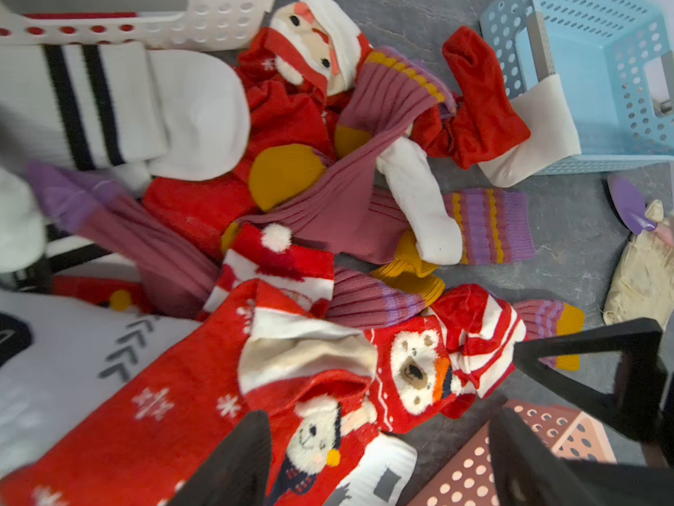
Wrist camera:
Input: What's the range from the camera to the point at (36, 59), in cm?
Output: About 21.4 centimeters.
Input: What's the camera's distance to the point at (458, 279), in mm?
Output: About 342 millimeters.
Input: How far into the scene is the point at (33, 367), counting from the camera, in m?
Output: About 0.167 meters.
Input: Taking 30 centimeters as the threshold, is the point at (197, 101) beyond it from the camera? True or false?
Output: False.
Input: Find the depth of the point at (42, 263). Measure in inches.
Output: About 8.8 inches.
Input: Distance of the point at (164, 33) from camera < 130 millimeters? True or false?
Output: False.
